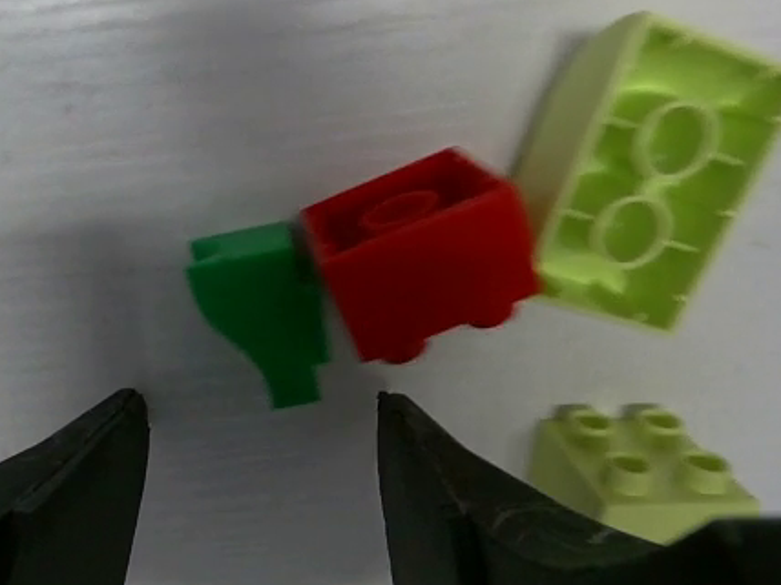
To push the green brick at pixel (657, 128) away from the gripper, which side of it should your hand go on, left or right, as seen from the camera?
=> left
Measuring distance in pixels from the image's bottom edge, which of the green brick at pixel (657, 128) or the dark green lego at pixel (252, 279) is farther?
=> the green brick
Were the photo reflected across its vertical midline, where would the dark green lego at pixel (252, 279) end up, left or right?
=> right
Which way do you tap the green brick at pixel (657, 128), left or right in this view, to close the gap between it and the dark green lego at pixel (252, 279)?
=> left
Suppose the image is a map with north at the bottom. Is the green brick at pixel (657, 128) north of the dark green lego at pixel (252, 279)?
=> no
